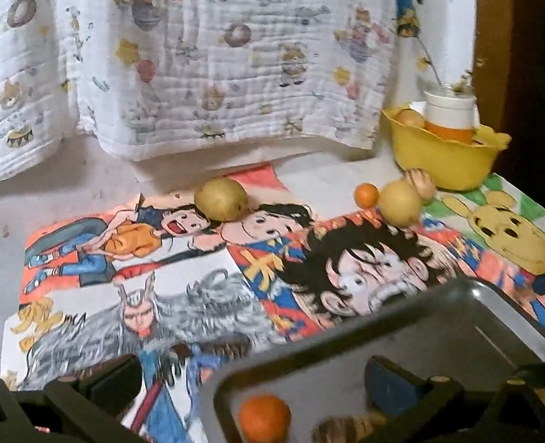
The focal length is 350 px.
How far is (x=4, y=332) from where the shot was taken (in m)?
0.25

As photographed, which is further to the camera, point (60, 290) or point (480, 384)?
point (60, 290)

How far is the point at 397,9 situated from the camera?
49.1 centimetres

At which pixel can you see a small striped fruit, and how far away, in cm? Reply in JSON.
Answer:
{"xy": [419, 179], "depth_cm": 46.0}

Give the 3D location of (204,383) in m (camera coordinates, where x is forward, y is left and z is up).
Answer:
(0.230, 0.049, -0.116)

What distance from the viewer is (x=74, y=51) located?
320 mm

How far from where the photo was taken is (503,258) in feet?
1.22

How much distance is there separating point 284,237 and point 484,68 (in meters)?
0.51

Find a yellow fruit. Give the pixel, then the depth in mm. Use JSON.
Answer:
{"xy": [399, 203], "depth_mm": 410}

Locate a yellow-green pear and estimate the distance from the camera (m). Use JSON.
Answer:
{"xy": [221, 199], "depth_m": 0.413}

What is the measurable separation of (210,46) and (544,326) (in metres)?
0.48

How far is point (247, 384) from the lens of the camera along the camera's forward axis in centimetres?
23.8

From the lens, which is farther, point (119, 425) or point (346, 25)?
point (346, 25)

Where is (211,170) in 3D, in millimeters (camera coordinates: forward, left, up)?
(493, 86, 75)

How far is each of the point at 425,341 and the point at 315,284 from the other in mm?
122

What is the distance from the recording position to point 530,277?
1.096 ft

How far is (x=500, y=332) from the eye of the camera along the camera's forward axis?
0.27m

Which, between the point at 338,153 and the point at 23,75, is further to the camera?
the point at 338,153

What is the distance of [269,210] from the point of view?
1.528 feet

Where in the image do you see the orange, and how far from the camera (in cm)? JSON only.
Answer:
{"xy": [265, 420], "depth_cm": 19.2}

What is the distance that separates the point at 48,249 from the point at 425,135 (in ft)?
1.75
